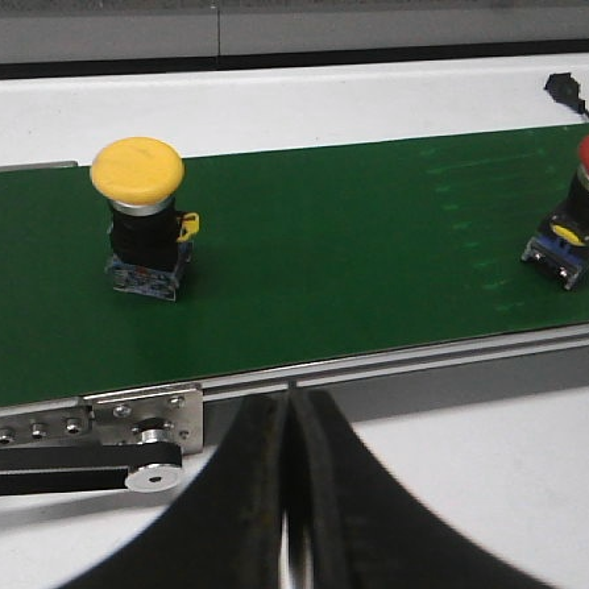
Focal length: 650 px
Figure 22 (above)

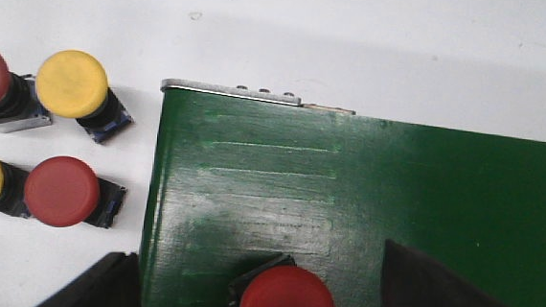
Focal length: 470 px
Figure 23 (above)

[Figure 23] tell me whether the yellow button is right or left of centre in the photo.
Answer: left
